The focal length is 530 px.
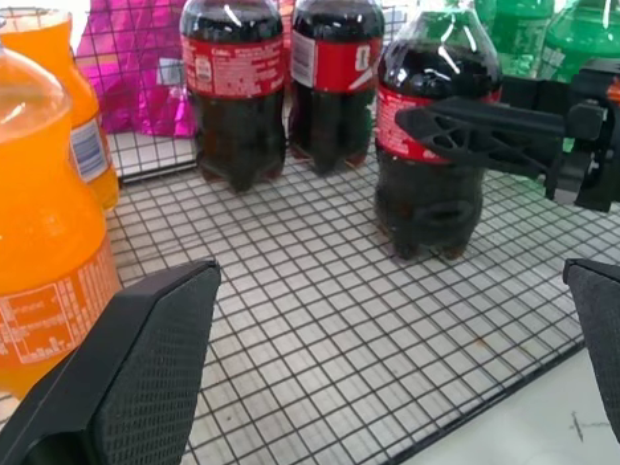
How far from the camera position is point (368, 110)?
0.35 meters

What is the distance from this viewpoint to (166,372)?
0.255 ft

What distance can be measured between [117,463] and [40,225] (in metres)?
0.14

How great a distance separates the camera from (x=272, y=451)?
0.20 m

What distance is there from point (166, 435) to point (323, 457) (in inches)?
5.54

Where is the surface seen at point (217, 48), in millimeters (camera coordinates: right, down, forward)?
(-51, -104, 296)

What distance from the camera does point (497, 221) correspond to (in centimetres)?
33.4

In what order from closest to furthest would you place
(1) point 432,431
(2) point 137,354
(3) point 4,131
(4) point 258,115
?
1. (2) point 137,354
2. (3) point 4,131
3. (1) point 432,431
4. (4) point 258,115

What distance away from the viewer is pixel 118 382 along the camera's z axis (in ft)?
0.21

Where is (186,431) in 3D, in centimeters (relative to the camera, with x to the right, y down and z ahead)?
(-2.0, 3.2, 8.6)

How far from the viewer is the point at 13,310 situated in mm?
183

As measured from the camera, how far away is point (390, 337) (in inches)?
9.95

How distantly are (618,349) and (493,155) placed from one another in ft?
0.53

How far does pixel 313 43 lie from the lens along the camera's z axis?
31.7 cm

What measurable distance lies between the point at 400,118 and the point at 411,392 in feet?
0.41

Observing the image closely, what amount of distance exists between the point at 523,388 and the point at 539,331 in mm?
39

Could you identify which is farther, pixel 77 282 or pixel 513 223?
pixel 513 223

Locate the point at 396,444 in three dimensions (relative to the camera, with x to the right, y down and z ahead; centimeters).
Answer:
(3.4, 8.4, 20.7)

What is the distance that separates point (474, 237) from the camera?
0.32 meters

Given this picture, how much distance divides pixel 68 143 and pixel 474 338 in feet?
0.64

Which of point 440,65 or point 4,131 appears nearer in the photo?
point 4,131

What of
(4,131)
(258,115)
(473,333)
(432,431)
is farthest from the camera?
(258,115)

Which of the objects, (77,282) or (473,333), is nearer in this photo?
(77,282)
